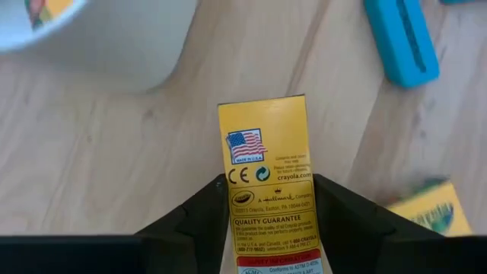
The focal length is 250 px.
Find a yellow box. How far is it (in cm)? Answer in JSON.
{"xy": [262, 125], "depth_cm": 9.5}
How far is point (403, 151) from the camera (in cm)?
12.6
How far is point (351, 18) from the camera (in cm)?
12.4
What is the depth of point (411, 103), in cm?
12.6
